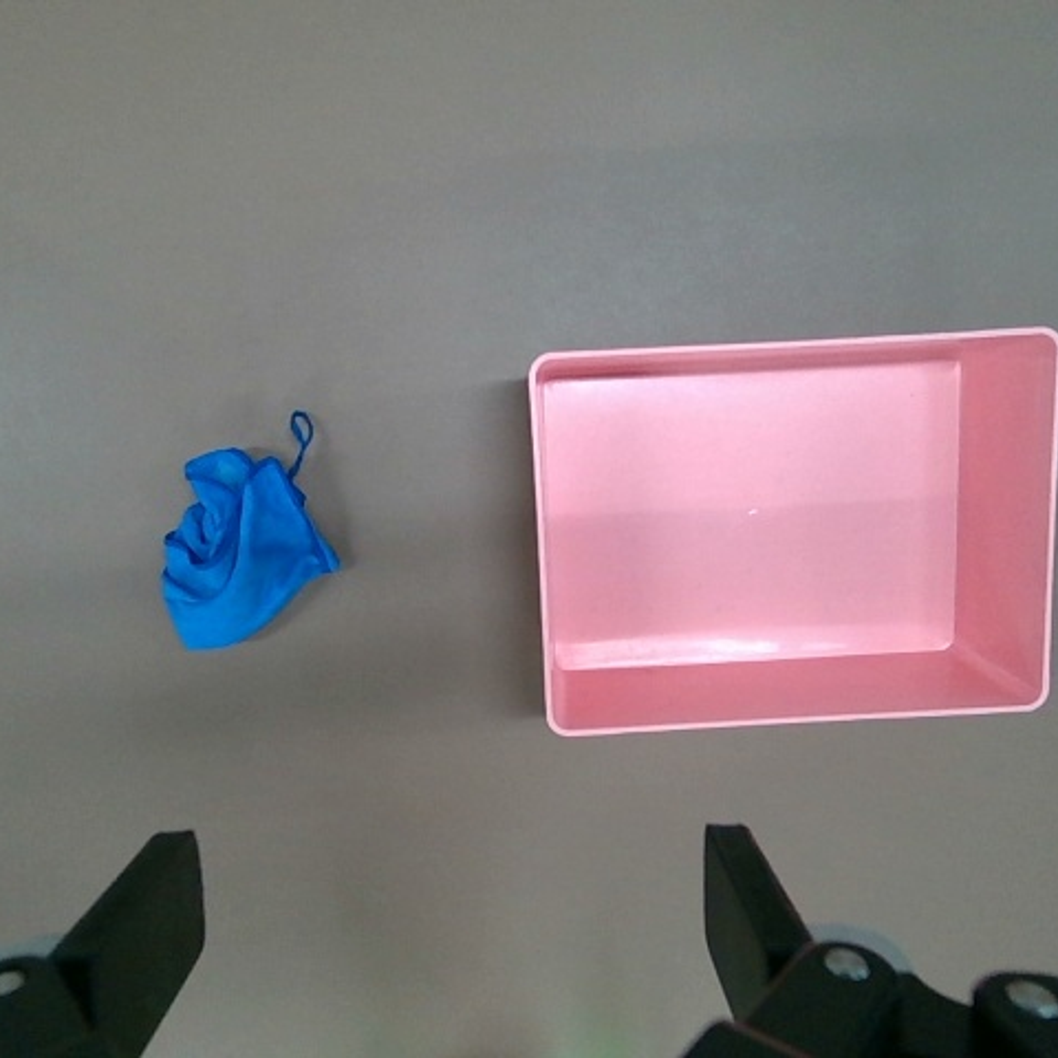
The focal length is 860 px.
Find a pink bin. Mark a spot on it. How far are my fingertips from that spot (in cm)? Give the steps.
Where the fingertips would meet: pixel (453, 843), depth ≈ 16.4 cm
Pink bin: pixel (796, 530), depth ≈ 61.8 cm
Ahead = object depth - fingertip depth = 61.8 - 16.4 = 45.4 cm
Right of the fingertips ≈ 21.9 cm
Down from the fingertips ≈ -6.1 cm
Total distance = √(ahead² + right² + down²) = √(45.4² + 21.9² + (-6.1)²) = 50.8 cm
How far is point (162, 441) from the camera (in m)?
0.61
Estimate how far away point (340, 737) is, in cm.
64.7
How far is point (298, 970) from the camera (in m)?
0.68
